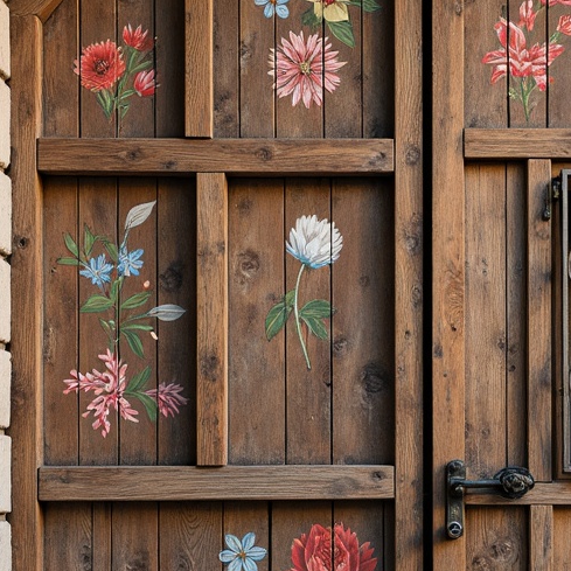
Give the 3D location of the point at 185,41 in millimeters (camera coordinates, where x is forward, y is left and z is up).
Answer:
(3785, 314, 771)

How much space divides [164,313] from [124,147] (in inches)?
21.1

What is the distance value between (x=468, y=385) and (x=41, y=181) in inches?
59.4

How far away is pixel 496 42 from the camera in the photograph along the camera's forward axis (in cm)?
372

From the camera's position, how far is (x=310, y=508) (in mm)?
3717

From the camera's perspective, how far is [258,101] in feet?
12.4

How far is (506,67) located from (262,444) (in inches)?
56.0

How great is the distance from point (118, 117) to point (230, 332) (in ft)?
2.54

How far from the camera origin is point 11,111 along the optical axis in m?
3.83

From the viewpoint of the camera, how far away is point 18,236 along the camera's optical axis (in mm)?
3829

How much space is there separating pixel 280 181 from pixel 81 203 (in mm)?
641

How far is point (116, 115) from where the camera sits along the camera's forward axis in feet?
12.6

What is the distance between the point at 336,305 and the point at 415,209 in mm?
391

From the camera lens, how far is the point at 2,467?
3.69 metres

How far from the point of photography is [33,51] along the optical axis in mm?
3842

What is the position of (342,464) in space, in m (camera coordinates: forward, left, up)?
(3.71, -0.18, -0.56)

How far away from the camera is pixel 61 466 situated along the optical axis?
3780mm

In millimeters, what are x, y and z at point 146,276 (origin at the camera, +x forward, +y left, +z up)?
(3820, 437, 30)
